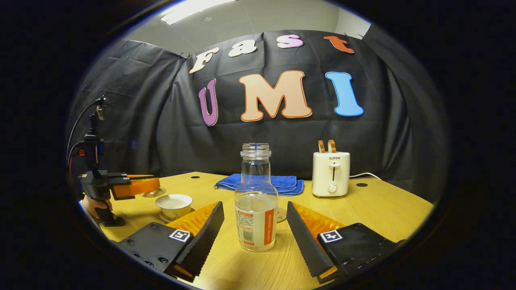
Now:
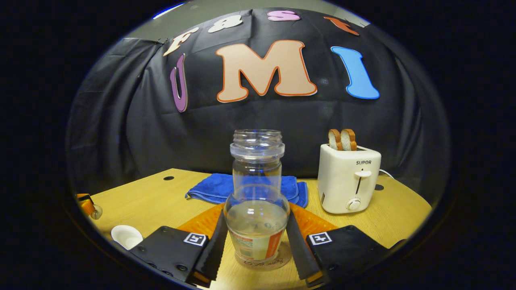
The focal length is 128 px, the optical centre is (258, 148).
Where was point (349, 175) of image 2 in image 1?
[326, 167]
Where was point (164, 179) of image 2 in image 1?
[191, 177]
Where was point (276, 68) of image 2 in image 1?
[283, 96]
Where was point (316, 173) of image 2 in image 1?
[311, 173]
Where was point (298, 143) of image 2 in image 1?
[298, 153]
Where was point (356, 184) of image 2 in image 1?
[332, 173]
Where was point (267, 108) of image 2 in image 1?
[276, 127]
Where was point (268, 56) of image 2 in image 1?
[277, 86]
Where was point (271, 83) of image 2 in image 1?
[279, 108]
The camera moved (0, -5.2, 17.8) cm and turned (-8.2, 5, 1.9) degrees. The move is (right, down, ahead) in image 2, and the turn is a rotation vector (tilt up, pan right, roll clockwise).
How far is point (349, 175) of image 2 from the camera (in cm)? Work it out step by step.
In image 1: (326, 167)
Lens distortion: too large to triangulate
Depth by eye: about 20.1 cm
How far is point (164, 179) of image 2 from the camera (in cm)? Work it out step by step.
In image 1: (191, 177)
Lens distortion: too large to triangulate
Depth by eye: about 48.6 cm
